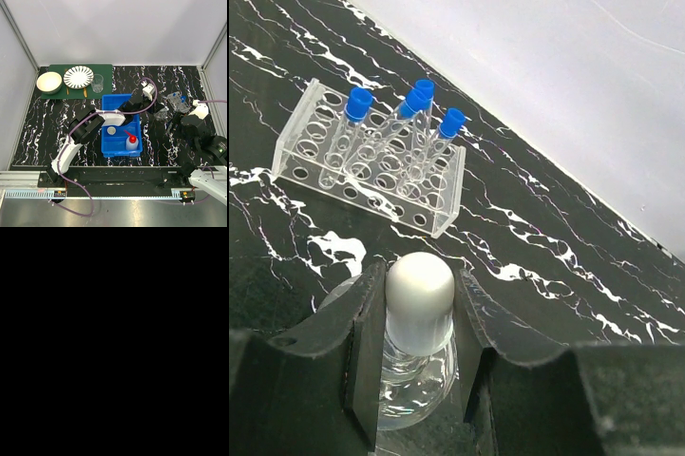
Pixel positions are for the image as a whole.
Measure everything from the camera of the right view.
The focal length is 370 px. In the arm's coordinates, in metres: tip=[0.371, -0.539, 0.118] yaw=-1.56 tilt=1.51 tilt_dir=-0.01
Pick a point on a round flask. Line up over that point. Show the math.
Round flask: pixel (409, 394)
Going straight down, the gripper lands at: (422, 279)
Gap right in the picture ≈ 0.015 m (measured parallel to the ground, though from here the point appears left of the landing spot)
Gap up in the picture ≈ -0.033 m
Picture right, in the arm's axes = (cos(yaw), sin(yaw)) = (cos(-1.56), sin(-1.56)) = (0.011, -1.000)
Picture up, in the arm's axes = (-sin(yaw), cos(yaw)) = (1.000, 0.011)
Move = gap right · picture right + gap up · picture up = 0.015 · (0.011, -1.000) + (-0.033) · (1.000, 0.011) = (-0.033, -0.015) m
New position = tip + move = (0.371, -0.539) + (-0.033, -0.015) = (0.338, -0.554) m
Distance to move = √((-0.033)² + (-0.015)²) = 0.036 m
Lined up before moving (within 0.02 m)? 0.036 ≥ 0.02, so no
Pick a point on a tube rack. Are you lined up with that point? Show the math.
Tube rack: pixel (371, 161)
Going straight down, the gripper lands at: (422, 279)
Gap right in the picture ≈ -0.014 m
Gap up in the picture ≈ 0.130 m
Picture right, in the arm's axes = (cos(yaw), sin(yaw)) = (cos(-1.56), sin(-1.56)) = (0.011, -1.000)
Picture up, in the arm's axes = (-sin(yaw), cos(yaw)) = (1.000, 0.011)
Move = gap right · picture right + gap up · picture up = -0.014 · (0.011, -1.000) + 0.130 · (1.000, 0.011) = (0.130, 0.015) m
New position = tip + move = (0.371, -0.539) + (0.130, 0.015) = (0.501, -0.524) m
Distance to move = √(0.130² + 0.015²) = 0.131 m
Lined up (within 0.02 m)? 0.131 ≥ 0.02, so no
